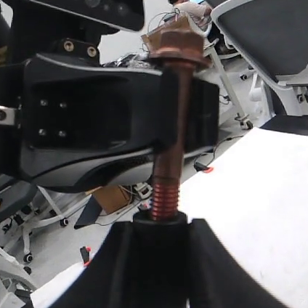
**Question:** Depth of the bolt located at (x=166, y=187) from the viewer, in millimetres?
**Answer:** 106mm

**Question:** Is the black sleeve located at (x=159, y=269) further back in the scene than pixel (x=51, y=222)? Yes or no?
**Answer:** no

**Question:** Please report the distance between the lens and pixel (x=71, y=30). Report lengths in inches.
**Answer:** 7.4in

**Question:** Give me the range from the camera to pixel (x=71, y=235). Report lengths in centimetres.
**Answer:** 211.2cm

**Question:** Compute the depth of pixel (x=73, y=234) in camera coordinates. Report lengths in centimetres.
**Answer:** 211.5cm

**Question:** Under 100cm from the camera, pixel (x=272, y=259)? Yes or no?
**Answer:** yes

